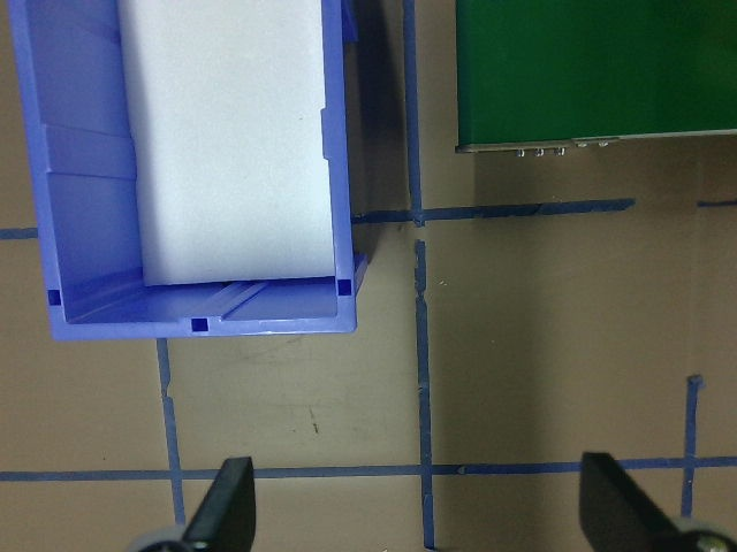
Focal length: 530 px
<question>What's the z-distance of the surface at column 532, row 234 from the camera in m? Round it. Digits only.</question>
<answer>0.46</answer>
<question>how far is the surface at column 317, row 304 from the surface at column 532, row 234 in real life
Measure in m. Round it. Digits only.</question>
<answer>0.20</answer>
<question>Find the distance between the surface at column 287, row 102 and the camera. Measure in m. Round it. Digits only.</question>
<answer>0.42</answer>
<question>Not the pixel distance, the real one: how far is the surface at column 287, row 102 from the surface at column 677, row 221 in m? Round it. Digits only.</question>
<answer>0.34</answer>
